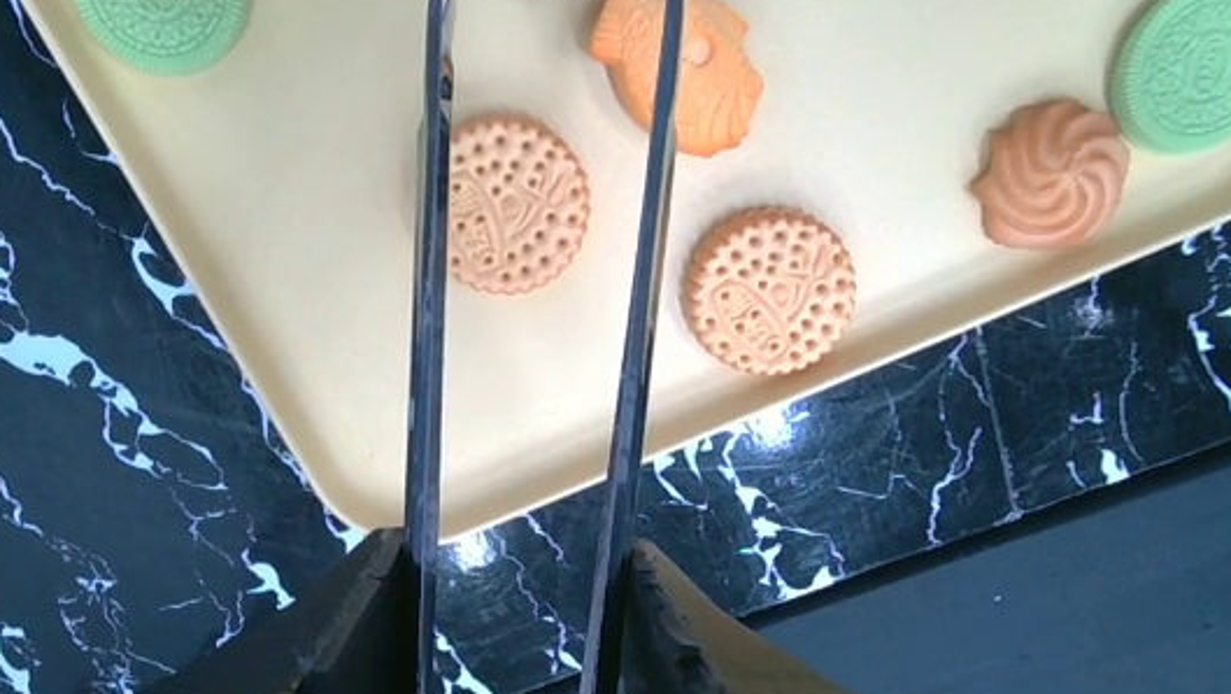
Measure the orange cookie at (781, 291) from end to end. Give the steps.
Physical size ≈ 4.9 cm
Endpoints: (682, 291), (855, 291)
Size in pixels = 855 − 682 = 173 px
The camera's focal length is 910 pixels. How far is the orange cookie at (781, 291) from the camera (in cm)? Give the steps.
Distance = focal length × physical size / size in pixels = 910 × 4.9 / 173 = 25.8 cm
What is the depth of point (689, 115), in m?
0.235
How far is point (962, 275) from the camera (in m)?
0.269
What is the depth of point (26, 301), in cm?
27.0
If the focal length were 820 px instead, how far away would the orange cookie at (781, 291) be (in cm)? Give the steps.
Distance = focal length × physical size / size in pixels = 820 × 4.9 / 173 = 23.2 cm
